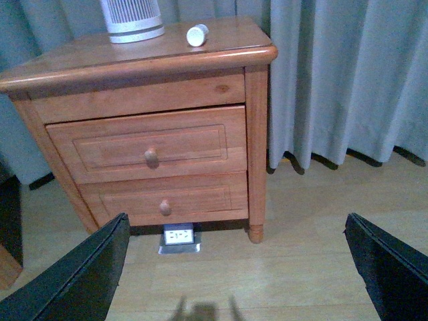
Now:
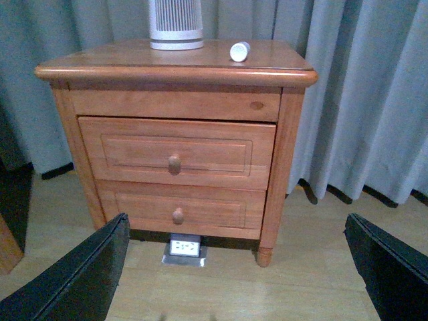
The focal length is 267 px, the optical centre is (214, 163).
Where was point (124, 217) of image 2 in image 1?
on the gripper
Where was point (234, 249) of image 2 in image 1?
[227, 230]
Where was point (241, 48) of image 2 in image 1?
[197, 32]
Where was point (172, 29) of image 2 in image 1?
[127, 19]
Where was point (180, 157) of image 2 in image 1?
[155, 151]
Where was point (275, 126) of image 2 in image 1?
[244, 106]
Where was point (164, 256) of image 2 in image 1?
[160, 247]
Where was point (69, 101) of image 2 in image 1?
[33, 111]
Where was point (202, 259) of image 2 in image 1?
[197, 245]
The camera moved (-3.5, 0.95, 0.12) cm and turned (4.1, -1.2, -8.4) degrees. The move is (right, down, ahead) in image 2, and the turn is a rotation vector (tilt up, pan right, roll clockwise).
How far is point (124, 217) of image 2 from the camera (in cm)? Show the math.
In image 1: it moves with the camera, so can't triangulate
Depth by eye ≈ 9.8 cm
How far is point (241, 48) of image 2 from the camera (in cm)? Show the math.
In image 1: (197, 32)
Lens distortion: small
Corrected for the turn = (197, 32) rotated by (-4.1, 1.2, 8.4) degrees = (220, 54)
Parallax in x = 220 - 241 = -21 px
Pixels from centre = 220 - 214 = 6 px
Depth = (focal length · move right - pixels from centre · move ahead) / parallax = (267 · (-3.5) - 6 · 0.12) / (-21) = (-934.5 - 0.72) / (-21) = -935.22 / (-21) = 44.5 cm
